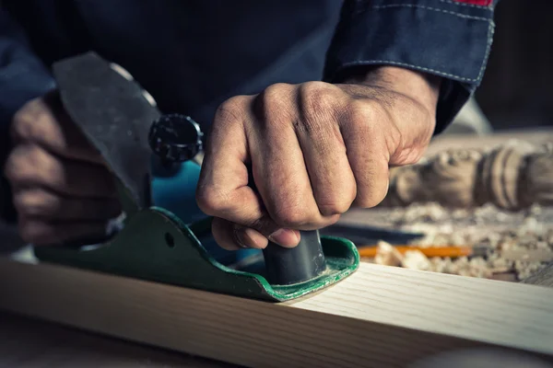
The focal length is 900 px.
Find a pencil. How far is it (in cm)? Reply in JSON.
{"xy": [424, 250], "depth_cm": 65.8}
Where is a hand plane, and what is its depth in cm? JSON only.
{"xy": [171, 201], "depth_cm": 60.9}
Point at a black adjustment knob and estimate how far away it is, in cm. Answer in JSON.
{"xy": [175, 138], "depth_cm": 58.0}
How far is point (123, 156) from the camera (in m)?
0.612
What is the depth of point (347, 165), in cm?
48.8
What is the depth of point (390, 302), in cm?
50.7
